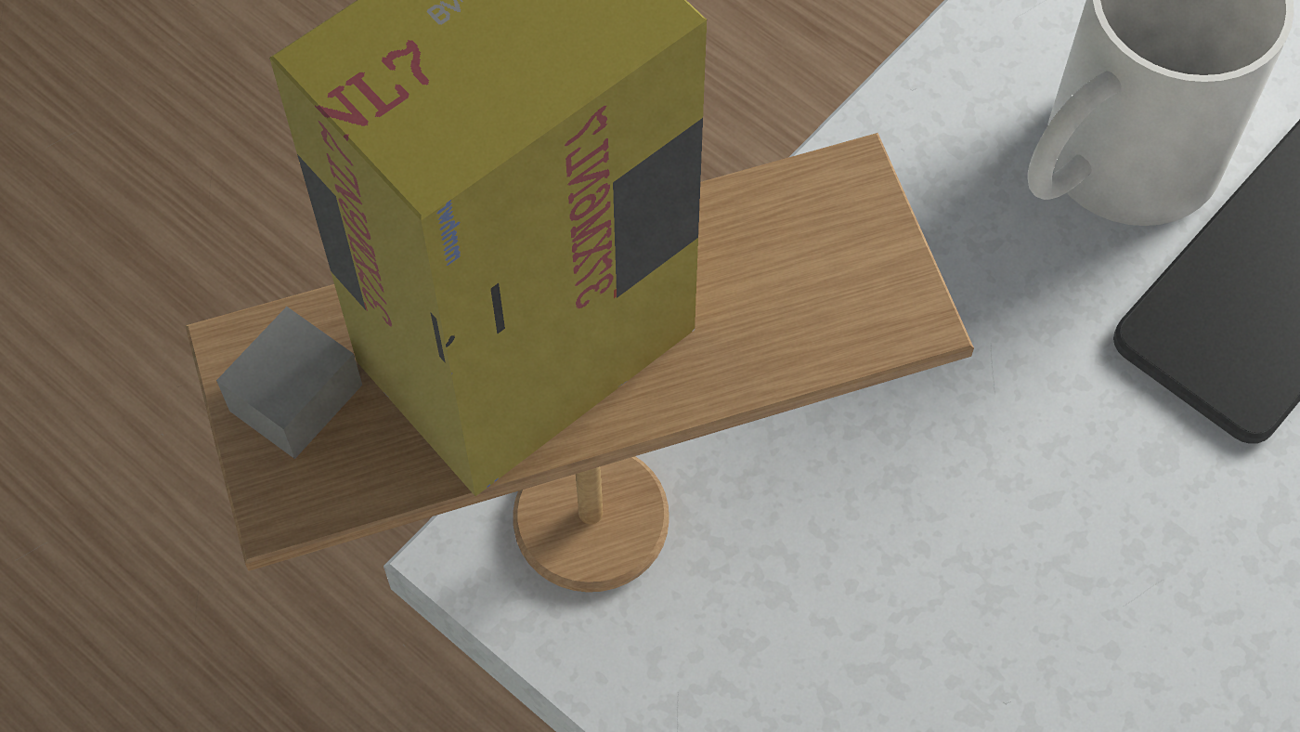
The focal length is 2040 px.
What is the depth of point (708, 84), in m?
1.936
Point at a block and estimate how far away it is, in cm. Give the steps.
Position in the image: (290, 382)
Opposite edges: (250, 425), (330, 337)
Size in the image = sqrt((330 - 250)^2 + (425 - 337)^2) = 119 px
True size ≈ 3.8 cm
Depth = focal length * true size / size in the image = 2040 * 3.8 / 119 = 65.1 cm
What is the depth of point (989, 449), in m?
0.838
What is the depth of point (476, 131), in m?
0.510
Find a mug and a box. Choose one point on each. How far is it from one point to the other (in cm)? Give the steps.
Mug: at (1152, 112), depth ≈ 81.2 cm
Box: at (503, 203), depth ≈ 52.3 cm
Gap in the image plane ≈ 24.5 cm
Depth gap = 81.2 - 52.3 = 28.9 cm
Distance = sqrt(gap in the image plane^2 + depth gap^2) = sqrt(24.5^2 + 28.9^2) = 37.9 cm
